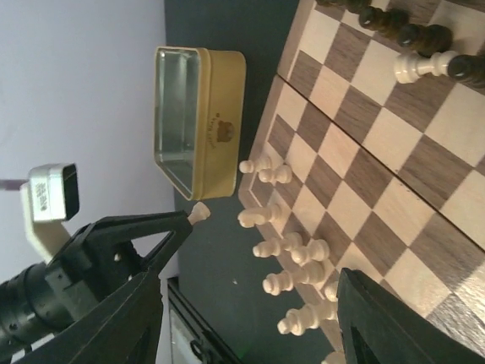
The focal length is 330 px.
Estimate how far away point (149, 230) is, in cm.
26.8
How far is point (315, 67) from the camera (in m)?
0.24
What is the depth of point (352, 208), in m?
0.22
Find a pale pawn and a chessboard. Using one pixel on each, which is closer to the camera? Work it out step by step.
Pale pawn: pixel (281, 176), depth ≈ 27.6 cm
Chessboard: pixel (401, 181), depth ≈ 19.0 cm
Depths: 19.0 < 27.6
Answer: chessboard
